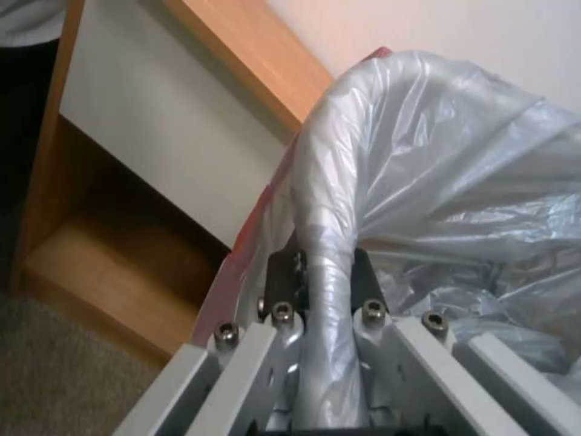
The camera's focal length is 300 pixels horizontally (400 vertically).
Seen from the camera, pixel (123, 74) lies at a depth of 30.4 cm.
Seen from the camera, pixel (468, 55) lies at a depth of 56.8 cm.
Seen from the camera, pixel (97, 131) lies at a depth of 33.2 cm.
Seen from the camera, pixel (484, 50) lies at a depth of 55.2 cm.
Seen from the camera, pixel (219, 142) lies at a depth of 33.1 cm.
